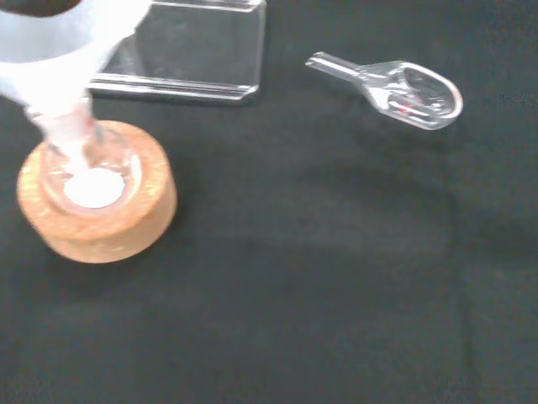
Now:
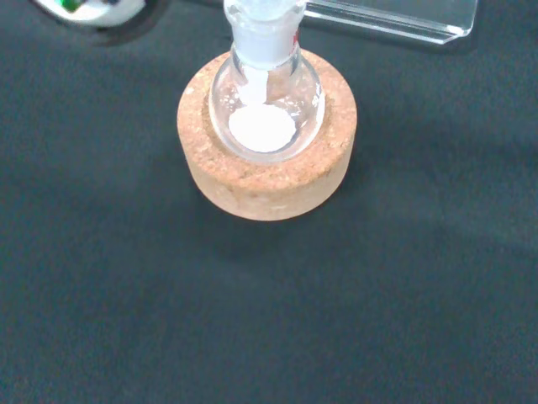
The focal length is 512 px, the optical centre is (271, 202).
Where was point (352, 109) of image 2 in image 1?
[162, 163]
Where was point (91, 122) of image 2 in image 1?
out of view
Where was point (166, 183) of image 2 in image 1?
[22, 248]
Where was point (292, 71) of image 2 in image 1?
[101, 144]
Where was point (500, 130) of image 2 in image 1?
[288, 159]
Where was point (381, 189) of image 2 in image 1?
[203, 220]
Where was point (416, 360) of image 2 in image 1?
[241, 344]
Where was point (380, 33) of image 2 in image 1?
[190, 98]
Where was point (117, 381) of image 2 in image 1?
out of view
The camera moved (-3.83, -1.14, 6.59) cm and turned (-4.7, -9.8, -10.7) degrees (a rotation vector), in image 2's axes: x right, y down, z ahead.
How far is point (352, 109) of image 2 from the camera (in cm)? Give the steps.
In image 1: (162, 163)
Lens distortion: small
Without the rotation = (162, 163) rotated by (4.7, 9.8, 10.7) degrees = (263, 110)
Parallax in x = 263 - 352 = -89 px
Pixels from centre = 263 - 271 = -8 px
Depth = (focal length × move right - pixels from centre × move ahead) / parallax = (512 × (-3.83) - (-8) × 6.59) / (-89) = (-1960.96 - (-52.72)) / (-89) = -1908.24 / (-89) = 21.4 cm
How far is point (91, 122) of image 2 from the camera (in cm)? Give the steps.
In image 1: out of view, so can't triangulate
Depth ≈ 25.8 cm
